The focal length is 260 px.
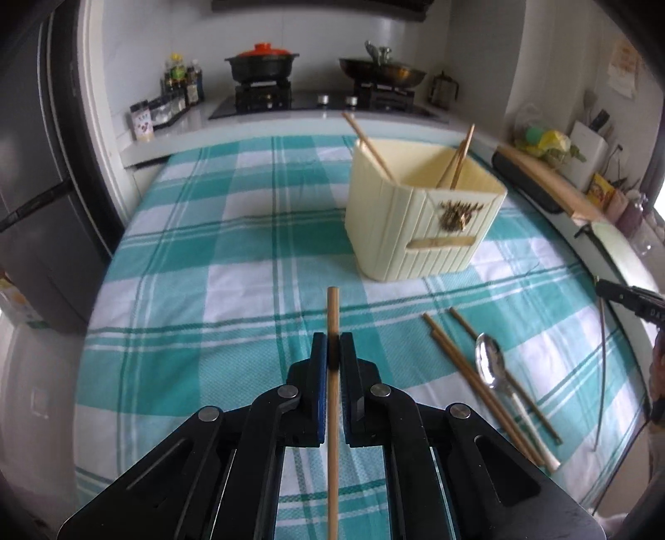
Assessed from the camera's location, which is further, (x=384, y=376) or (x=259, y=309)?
(x=259, y=309)

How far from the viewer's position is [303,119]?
545mm

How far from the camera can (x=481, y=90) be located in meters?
0.72

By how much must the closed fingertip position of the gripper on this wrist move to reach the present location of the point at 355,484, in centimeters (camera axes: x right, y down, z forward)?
(2.0, 13.2, 2.3)

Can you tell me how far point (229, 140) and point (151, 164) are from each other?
0.24 meters

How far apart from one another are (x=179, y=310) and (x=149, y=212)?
0.24 meters

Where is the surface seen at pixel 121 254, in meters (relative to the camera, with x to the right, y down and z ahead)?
(-0.318, -0.032, 0.294)

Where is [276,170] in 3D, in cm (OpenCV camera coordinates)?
(-10.4, -20.3, 46.0)

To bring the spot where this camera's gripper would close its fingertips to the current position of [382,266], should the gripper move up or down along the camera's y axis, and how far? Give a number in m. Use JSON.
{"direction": "up", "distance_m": 0.044}

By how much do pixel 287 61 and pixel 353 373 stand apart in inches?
35.52

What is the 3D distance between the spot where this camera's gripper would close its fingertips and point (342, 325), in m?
0.12

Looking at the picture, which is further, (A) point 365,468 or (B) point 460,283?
(B) point 460,283

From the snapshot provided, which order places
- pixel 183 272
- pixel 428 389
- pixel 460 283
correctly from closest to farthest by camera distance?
pixel 428 389
pixel 183 272
pixel 460 283

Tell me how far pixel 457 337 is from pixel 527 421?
133 millimetres

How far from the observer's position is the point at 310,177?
1.454 feet

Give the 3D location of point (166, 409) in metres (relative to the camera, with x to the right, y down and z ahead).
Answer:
(-0.150, 0.123, 0.176)

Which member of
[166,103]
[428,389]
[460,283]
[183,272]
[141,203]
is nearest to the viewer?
[428,389]

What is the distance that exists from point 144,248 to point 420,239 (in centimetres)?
37.1

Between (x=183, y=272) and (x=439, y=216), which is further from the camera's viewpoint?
(x=183, y=272)

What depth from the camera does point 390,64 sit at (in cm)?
58.1

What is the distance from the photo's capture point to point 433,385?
0.21 metres

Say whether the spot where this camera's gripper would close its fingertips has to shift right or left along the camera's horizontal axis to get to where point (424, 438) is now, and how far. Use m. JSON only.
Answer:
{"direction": "right", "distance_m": 0.023}

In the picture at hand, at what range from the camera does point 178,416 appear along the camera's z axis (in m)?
0.17

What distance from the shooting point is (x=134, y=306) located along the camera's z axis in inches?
9.50

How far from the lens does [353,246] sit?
1.071 feet

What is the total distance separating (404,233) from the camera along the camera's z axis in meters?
0.24

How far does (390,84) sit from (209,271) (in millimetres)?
815
